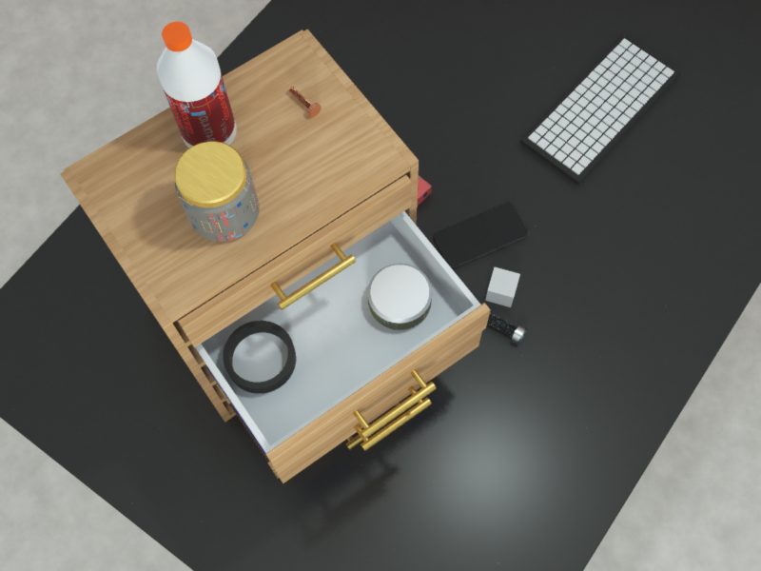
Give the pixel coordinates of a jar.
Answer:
[216, 191]

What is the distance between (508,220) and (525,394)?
0.304 metres

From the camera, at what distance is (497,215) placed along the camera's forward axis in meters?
1.617

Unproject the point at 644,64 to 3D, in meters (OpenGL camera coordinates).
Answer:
(0.479, 0.401, -1.720)

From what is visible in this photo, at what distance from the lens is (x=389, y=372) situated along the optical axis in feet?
3.830

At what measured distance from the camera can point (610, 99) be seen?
169.2 centimetres

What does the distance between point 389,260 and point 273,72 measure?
0.293 meters

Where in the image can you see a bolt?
(306, 103)

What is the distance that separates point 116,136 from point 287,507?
1.574 m

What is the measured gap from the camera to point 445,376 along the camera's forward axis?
1517 millimetres

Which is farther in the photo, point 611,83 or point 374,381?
point 611,83

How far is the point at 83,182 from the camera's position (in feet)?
3.821

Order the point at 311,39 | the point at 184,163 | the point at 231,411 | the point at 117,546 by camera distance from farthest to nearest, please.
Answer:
the point at 117,546 → the point at 231,411 → the point at 311,39 → the point at 184,163

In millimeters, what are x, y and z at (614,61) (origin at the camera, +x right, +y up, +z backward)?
(425, 407, -1724)

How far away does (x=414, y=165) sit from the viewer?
46.08 inches

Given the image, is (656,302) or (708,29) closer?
(656,302)

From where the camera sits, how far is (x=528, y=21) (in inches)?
70.17

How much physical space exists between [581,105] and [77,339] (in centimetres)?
95.7

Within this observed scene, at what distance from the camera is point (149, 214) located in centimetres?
114.6
